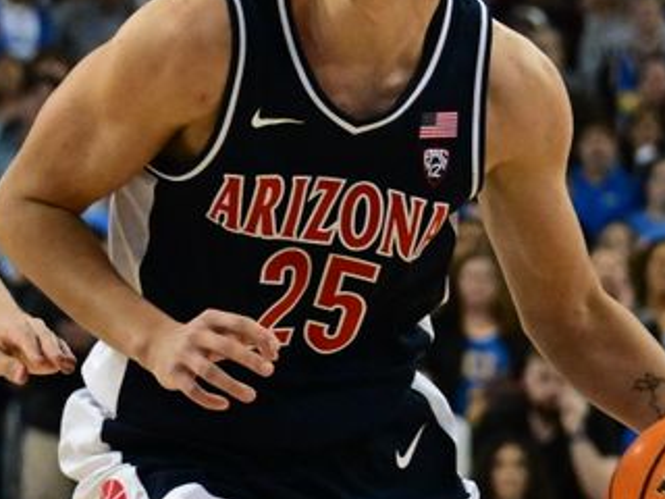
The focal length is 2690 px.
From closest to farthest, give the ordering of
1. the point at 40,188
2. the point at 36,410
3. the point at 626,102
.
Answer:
the point at 40,188 < the point at 36,410 < the point at 626,102

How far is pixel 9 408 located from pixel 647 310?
9.75 ft

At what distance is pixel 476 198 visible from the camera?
20.3 feet

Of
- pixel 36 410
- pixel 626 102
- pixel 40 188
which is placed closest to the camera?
pixel 40 188

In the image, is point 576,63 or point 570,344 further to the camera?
point 576,63

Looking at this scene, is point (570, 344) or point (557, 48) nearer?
point (570, 344)

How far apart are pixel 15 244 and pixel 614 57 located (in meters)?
9.60

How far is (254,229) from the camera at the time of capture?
5.48 m

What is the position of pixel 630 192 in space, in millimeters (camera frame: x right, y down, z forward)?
(1471, -283, 13315)

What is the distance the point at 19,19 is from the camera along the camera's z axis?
14.9m

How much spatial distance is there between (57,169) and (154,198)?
228mm

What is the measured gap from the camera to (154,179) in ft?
18.2

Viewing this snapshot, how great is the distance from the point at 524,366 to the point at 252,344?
7.18 meters

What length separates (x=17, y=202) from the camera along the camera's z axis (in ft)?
17.9

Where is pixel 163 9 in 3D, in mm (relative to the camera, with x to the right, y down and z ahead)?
(-342, -485, 5420)

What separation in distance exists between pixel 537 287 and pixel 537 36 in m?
8.11

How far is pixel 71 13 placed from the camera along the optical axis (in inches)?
578

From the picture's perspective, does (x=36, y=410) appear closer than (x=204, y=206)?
No

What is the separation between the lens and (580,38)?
49.3ft

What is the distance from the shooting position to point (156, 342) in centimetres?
498

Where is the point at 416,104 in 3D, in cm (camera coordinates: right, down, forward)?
(17, -30, 558)

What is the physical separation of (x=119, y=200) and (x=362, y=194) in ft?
1.70

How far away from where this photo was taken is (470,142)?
5.65 meters
